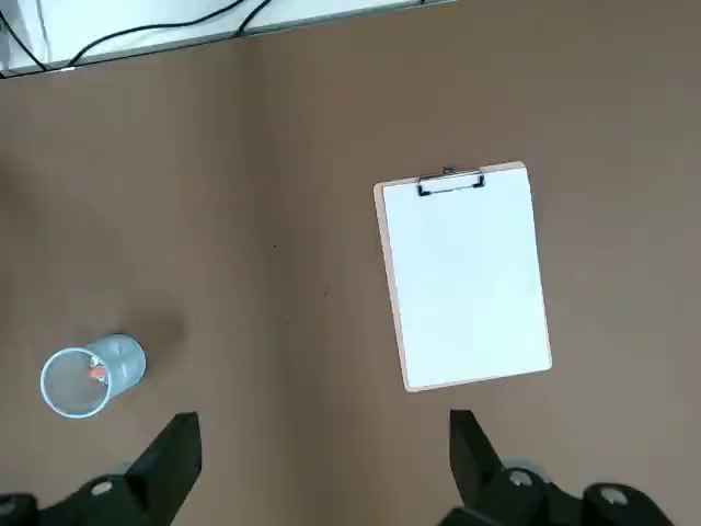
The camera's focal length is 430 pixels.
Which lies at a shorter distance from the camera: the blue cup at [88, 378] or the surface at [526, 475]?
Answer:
The surface at [526, 475].
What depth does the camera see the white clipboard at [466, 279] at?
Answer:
About 62.1 centimetres.
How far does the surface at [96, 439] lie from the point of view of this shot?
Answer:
About 62.9 centimetres.
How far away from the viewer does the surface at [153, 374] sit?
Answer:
About 62.6 centimetres.
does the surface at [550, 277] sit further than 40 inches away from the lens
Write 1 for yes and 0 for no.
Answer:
0
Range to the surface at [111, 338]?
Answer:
About 60.8 centimetres.
